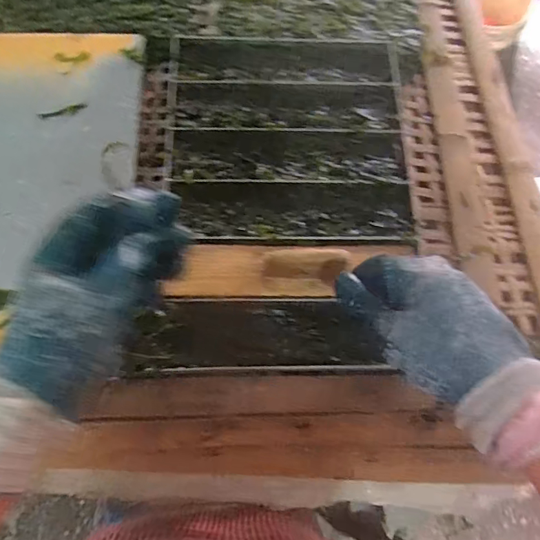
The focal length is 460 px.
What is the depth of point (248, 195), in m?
0.439
